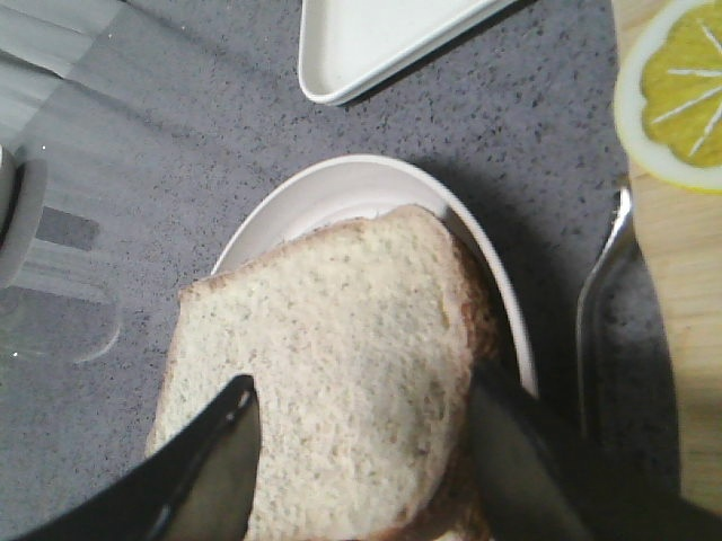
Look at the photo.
Of the top bread slice at (359, 324) and the round white plate at (362, 185), the object closer to the gripper's fingertips is the top bread slice.
Comparing the yellow lemon at (668, 92) with the white tray at (357, 42), the object closer to the gripper's fingertips is the yellow lemon.
